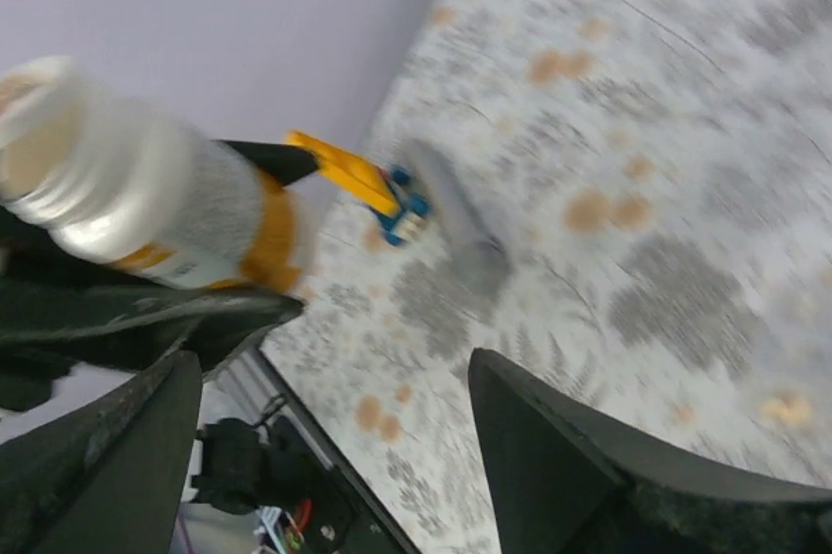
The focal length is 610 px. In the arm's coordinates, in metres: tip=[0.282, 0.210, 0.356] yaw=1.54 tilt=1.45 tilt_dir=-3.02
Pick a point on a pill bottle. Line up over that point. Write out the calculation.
Pill bottle: pixel (147, 199)
Where the gripper would land: (811, 499)
Gap right in the picture ≈ -0.029 m
Gap up in the picture ≈ 0.045 m
Picture right, in the arm's axes = (cos(yaw), sin(yaw)) = (cos(1.54), sin(1.54)) = (0.031, 1.000)
Picture up, in the arm's axes = (-sin(yaw), cos(yaw)) = (-1.000, 0.031)
Move = gap right × picture right + gap up × picture up = -0.029 × (0.031, 1.000) + 0.045 × (-1.000, 0.031) = (-0.046, -0.028) m
Goal = tip + move = (0.282, 0.210) + (-0.046, -0.028) = (0.236, 0.182) m
Distance to move = √((-0.046)² + (-0.028)²) = 0.054 m
Lined up already (within 0.02 m)? 0.054 ≥ 0.02, so no
